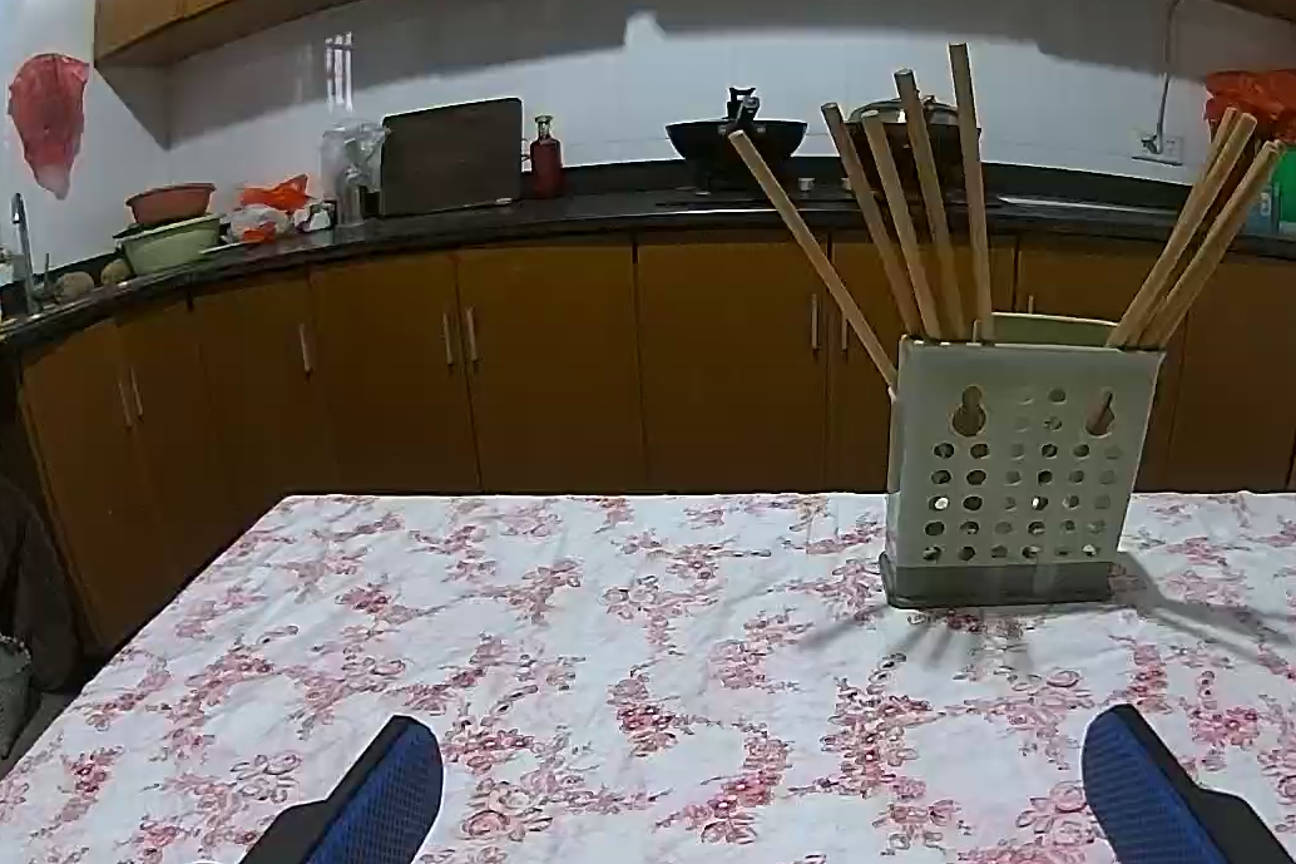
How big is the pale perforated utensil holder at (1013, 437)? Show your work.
True size ≈ 15.5 cm
Edge pixels: (1011, 603), (1031, 316)
Size in the image = sqrt((1031 - 1011)^2 + (603 - 316)^2) = 288 px
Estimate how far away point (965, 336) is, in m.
0.342
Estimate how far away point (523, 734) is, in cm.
30.9
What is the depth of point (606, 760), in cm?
29.7
